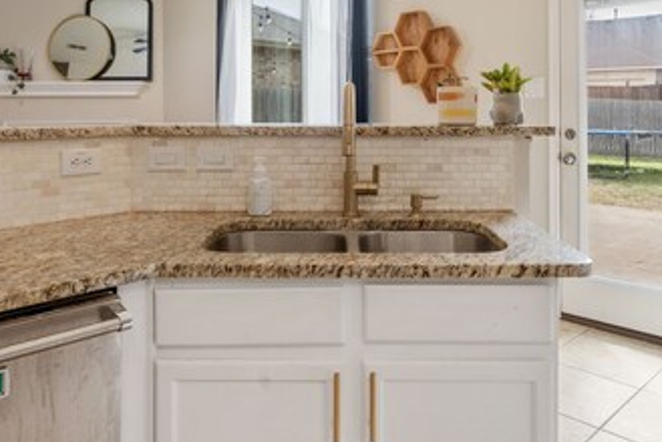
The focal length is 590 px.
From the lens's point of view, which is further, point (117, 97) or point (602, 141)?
point (117, 97)

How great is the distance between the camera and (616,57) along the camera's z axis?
2.87 meters

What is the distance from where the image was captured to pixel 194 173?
1.81 meters

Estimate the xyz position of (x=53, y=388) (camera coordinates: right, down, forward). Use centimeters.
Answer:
(-49, 29, 110)

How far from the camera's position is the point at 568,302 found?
3.26 m

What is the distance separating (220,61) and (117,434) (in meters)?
4.29

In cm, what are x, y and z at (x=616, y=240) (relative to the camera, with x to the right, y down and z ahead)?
(146, 9, 301)

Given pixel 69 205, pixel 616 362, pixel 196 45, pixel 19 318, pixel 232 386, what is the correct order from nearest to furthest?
pixel 19 318 → pixel 232 386 → pixel 69 205 → pixel 616 362 → pixel 196 45

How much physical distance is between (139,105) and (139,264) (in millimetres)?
5002

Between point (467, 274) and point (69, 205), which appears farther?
point (69, 205)

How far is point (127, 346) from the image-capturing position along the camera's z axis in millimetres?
1220

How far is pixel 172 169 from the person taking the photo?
71.4 inches

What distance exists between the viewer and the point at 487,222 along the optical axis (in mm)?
1624

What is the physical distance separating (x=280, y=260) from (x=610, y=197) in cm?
236

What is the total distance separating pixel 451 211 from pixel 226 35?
3779 millimetres

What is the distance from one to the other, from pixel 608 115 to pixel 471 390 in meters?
2.22

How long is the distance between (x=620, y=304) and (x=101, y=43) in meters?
5.05

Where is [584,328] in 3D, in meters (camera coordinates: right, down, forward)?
(1.34, 0.55, 3.17)

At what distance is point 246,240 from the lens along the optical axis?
5.55ft

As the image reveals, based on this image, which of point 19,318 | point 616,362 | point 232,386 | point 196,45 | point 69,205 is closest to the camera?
point 19,318

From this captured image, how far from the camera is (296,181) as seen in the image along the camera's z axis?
5.95 feet

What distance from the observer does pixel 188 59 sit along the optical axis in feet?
18.0

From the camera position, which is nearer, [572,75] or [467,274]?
[467,274]
